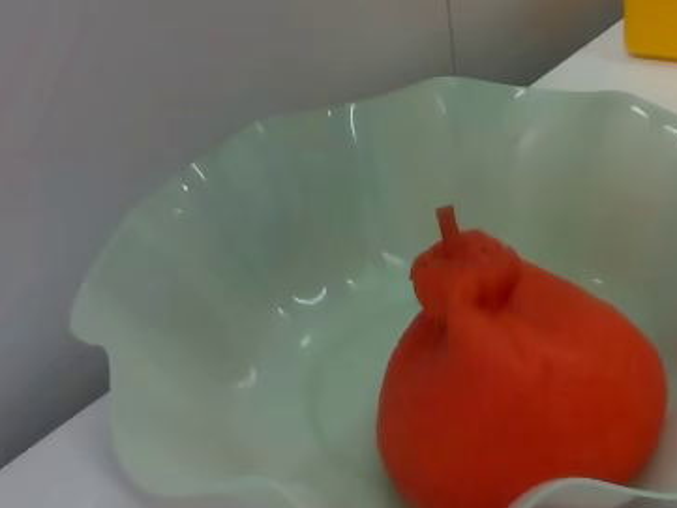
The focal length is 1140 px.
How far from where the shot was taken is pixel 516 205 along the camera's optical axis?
41.1 cm

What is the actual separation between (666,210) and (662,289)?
26mm

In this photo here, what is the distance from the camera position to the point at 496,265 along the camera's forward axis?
30.6 cm

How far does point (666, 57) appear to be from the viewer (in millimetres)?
523

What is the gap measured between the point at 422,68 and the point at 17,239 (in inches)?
8.49

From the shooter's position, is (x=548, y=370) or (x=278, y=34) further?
(x=278, y=34)

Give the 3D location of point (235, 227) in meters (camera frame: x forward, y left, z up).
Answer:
(0.393, 0.035, 0.009)

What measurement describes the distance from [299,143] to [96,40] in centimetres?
7.8

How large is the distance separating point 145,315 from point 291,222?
73mm

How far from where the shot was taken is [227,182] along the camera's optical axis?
0.397 meters

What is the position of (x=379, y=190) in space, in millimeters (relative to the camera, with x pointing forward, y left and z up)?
(418, -15, 23)

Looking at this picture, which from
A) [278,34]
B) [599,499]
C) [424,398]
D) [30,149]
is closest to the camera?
[599,499]

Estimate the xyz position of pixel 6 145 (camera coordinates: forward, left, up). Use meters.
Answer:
(0.375, 0.107, 0.035)

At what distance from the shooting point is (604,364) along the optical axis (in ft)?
0.967

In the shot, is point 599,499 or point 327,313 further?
point 327,313

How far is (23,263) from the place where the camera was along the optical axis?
1.292 feet

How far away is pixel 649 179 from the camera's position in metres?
0.379

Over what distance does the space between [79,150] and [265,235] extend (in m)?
0.070

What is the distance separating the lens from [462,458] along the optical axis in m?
0.295

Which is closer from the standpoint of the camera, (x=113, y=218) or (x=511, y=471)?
(x=511, y=471)

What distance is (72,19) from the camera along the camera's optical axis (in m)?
0.379

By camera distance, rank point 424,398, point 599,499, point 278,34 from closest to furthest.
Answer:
point 599,499 < point 424,398 < point 278,34

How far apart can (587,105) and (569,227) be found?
4.3 centimetres
